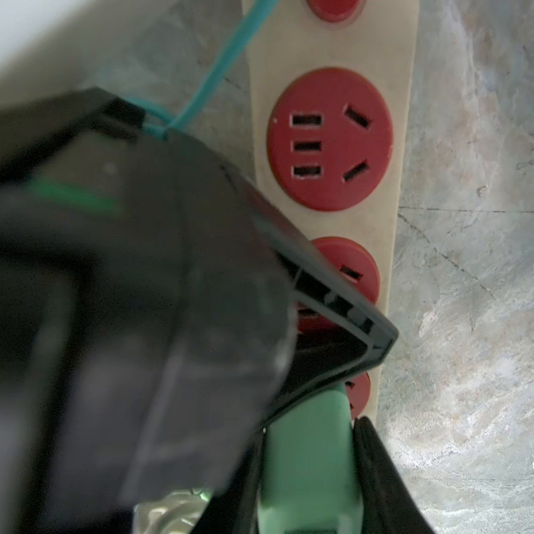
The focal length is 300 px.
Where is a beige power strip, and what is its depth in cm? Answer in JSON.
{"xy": [297, 45], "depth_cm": 8.0}
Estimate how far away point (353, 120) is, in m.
0.087
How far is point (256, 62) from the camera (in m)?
0.081
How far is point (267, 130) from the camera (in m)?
0.087
